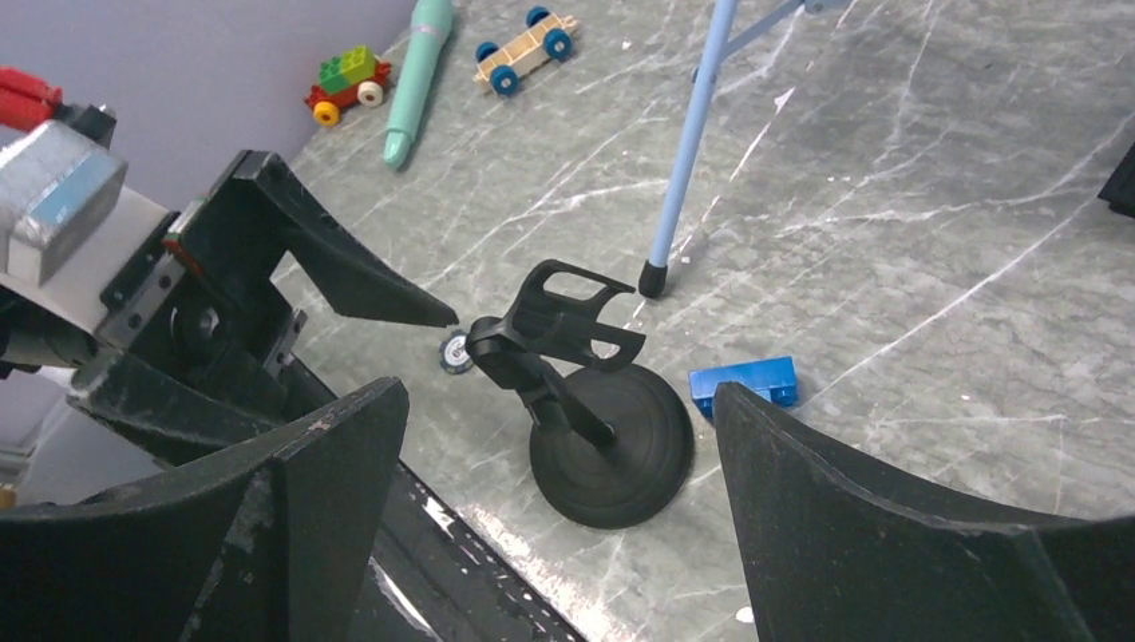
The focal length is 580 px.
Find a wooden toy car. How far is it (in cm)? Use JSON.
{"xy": [352, 86], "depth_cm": 67.0}
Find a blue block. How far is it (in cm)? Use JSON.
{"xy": [766, 375], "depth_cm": 35.5}
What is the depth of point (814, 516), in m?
0.08
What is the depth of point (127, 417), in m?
0.20
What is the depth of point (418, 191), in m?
0.59
